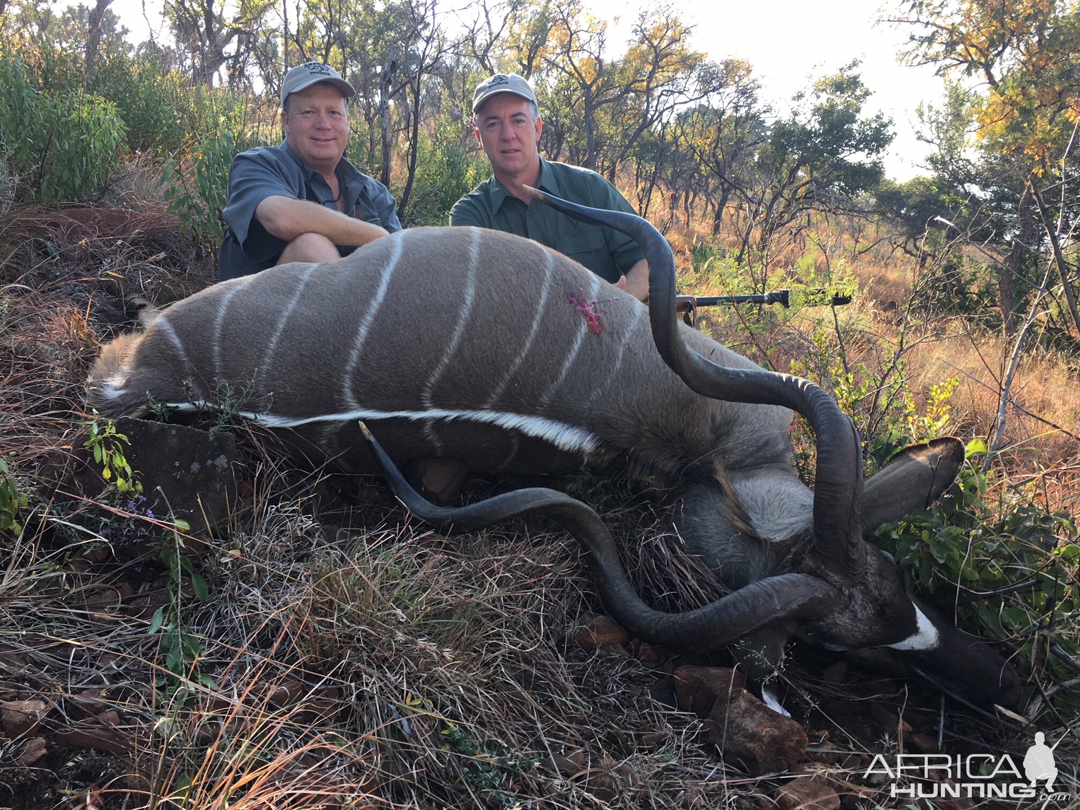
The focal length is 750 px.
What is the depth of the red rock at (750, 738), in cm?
186.8
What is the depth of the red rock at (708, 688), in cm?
203.1
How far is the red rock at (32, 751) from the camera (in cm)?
139.1
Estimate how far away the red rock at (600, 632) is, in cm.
219.9
